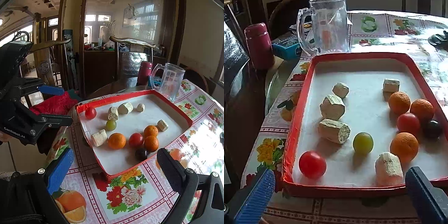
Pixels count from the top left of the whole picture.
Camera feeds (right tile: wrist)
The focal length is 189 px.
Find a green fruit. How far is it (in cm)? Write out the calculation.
Position in the image: (362, 143)
Edges: (363, 132), (363, 154)
Size in the image = 154 - 132 = 22 px
Actual size ≈ 2.6 cm
Depth = focal length × actual size / size in the image = 189 × 2.6 / 22 = 22.3 cm
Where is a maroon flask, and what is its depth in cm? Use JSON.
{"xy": [259, 46], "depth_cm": 46.2}
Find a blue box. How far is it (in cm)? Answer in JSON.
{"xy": [288, 47], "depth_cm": 44.4}
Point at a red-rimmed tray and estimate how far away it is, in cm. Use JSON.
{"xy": [300, 113], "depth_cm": 27.0}
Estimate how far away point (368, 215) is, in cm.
17.6
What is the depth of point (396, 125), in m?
0.265
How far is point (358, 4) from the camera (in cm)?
151.1
